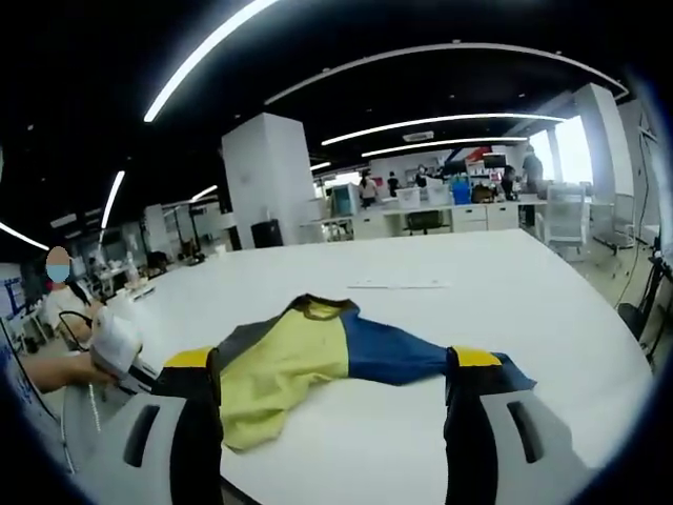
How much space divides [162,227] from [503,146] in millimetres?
11626

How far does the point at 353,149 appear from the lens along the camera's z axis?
6.113m

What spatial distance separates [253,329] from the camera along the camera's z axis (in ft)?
1.497

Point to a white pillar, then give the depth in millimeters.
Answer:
(268, 178), 2948 millimeters

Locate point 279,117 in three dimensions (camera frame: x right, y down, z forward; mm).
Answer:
(-833, -2128, 2959)

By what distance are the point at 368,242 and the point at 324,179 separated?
5.548 meters

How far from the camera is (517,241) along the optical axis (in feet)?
2.266

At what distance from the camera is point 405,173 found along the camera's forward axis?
631.4 centimetres

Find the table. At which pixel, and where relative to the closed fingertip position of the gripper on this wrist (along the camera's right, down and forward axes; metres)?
(505,295), offset (0.394, 0.043, 0.272)

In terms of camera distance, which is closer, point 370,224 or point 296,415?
point 296,415

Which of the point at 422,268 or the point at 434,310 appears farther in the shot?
the point at 422,268

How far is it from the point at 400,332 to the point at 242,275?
84.5 cm

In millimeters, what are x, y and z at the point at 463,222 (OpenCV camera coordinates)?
(1385, -323, 2054)

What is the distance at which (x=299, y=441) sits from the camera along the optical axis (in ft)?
0.661

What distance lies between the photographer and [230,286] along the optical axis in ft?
2.835

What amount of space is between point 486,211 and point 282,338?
2333 millimetres

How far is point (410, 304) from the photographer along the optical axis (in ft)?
1.613

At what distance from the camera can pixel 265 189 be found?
9.932 ft

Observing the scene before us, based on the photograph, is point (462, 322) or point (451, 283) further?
point (451, 283)
